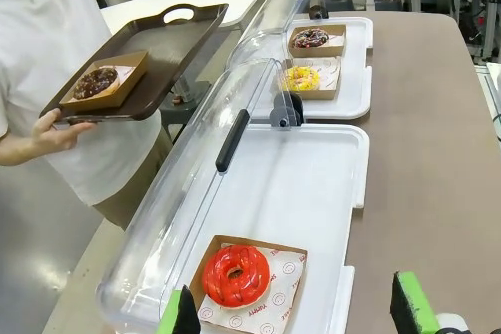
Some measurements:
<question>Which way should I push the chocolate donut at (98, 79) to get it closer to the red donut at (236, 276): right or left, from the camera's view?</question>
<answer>right</answer>
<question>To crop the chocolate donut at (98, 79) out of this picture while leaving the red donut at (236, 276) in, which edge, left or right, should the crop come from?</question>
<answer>left</answer>
